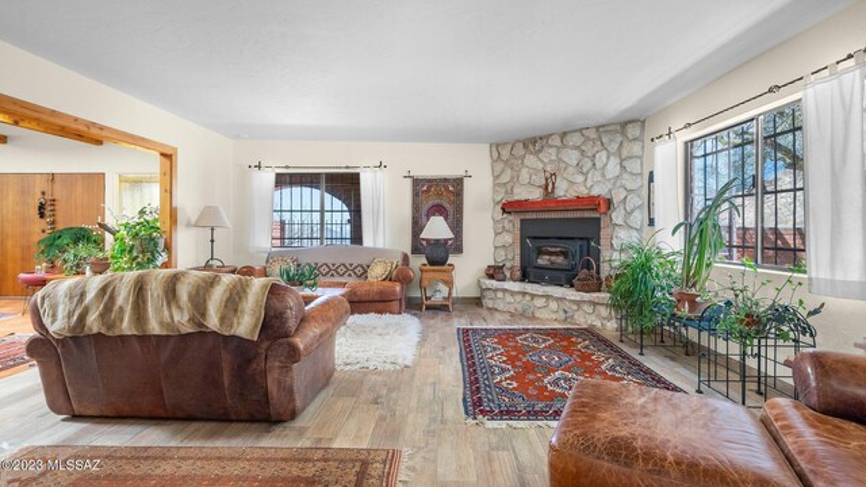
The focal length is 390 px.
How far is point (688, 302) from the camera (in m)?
2.852
